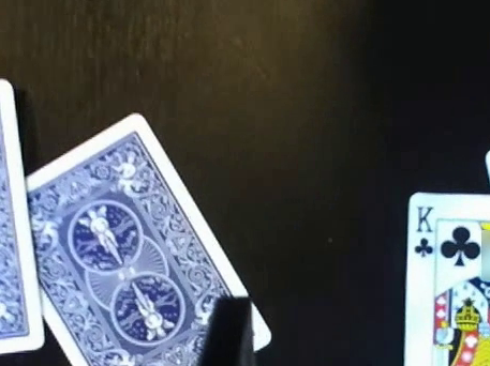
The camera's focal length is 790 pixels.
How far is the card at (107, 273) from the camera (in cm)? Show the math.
Real size ≈ 6.3 cm
Edge pixels: (44, 311), (203, 218)
Apparent size = √((203 − 44)² + (311 − 218)²) = 184 px
Depth = focal length × real size ÷ apparent size = 790 × 6.3 ÷ 184 = 27.0 cm
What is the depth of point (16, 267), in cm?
26.3
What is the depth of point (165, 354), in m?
0.267
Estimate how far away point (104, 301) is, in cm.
26.8
